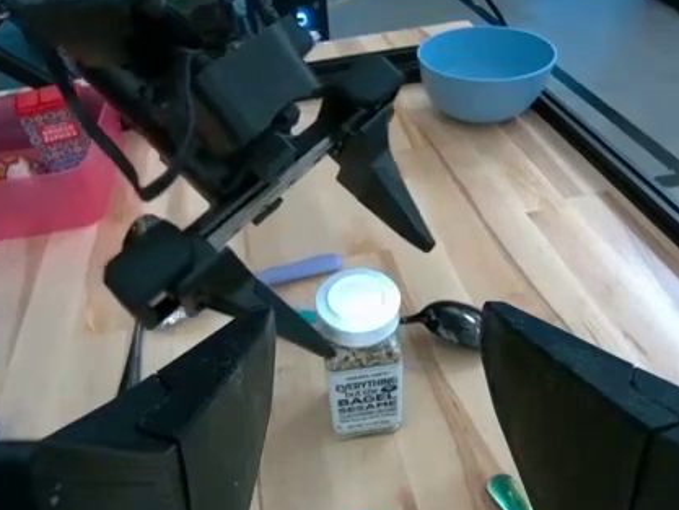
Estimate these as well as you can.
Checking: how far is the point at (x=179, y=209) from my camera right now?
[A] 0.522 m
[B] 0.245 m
A
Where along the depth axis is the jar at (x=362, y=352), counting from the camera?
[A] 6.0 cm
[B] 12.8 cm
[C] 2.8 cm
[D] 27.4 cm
D
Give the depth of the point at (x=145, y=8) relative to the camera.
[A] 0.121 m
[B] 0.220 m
B
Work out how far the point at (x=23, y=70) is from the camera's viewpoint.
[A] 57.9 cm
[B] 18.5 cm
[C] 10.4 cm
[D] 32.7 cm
A
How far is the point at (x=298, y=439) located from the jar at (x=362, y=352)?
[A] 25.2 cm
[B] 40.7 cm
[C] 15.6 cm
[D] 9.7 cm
D
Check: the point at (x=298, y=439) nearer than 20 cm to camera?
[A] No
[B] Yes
A
